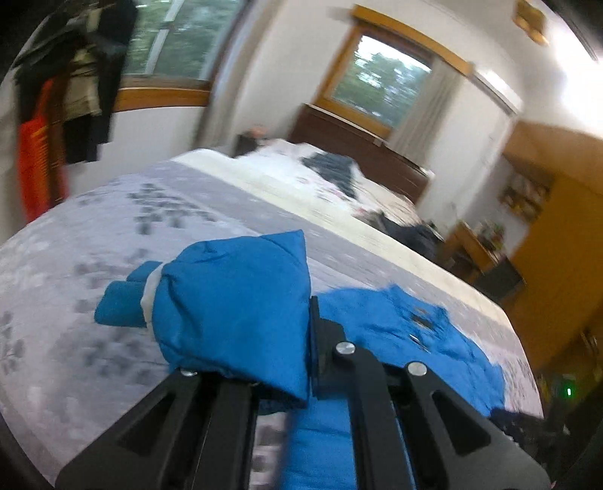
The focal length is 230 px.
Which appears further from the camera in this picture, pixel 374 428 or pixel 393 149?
pixel 393 149

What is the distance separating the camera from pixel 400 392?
61 millimetres

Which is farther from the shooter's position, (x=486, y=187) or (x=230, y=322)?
(x=486, y=187)

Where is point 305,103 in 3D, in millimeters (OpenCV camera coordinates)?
(40, -1759, 2408)

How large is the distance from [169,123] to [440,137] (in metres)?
2.793

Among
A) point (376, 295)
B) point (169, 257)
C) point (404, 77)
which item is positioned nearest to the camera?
point (169, 257)

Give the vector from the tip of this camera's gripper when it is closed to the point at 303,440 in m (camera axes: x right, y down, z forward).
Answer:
(0.001, 0.176, 0.062)

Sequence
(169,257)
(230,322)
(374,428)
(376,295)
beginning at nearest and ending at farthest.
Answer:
1. (374,428)
2. (230,322)
3. (169,257)
4. (376,295)

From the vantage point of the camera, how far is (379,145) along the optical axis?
7.825 feet

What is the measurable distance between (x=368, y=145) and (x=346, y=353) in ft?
9.022

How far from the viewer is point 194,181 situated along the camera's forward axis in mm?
544

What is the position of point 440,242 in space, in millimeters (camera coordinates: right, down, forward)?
(1742, -94, 2575)

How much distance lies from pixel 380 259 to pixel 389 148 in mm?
2215

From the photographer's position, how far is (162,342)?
0.065 m

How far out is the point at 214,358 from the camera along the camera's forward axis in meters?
0.061

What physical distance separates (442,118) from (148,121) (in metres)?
2.833

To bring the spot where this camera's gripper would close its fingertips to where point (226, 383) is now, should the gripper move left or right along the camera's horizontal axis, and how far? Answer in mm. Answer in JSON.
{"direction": "left", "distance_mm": 23}

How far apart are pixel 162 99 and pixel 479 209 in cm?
369.3

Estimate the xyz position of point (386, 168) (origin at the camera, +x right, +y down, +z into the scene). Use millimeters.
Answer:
(979, -943, 2469)

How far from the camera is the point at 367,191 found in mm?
2177

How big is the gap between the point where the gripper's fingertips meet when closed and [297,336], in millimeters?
48

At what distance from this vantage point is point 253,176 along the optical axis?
715 millimetres

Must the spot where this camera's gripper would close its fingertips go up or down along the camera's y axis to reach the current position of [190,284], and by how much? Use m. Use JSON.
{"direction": "up", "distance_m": 0.022}

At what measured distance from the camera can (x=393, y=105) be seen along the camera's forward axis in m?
2.224

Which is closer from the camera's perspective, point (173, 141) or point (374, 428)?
point (374, 428)

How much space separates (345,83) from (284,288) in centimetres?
300.2

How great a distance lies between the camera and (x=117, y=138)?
915 millimetres
